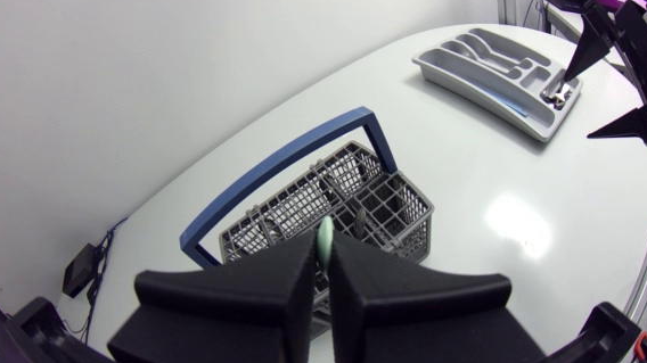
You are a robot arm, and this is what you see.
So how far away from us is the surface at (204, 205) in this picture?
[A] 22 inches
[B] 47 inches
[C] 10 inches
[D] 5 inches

A

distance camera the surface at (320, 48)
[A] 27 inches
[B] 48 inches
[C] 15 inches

A

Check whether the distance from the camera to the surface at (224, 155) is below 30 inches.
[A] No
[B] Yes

B

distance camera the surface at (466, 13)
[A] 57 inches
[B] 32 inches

B

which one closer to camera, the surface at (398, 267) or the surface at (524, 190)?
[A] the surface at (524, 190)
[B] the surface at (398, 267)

B

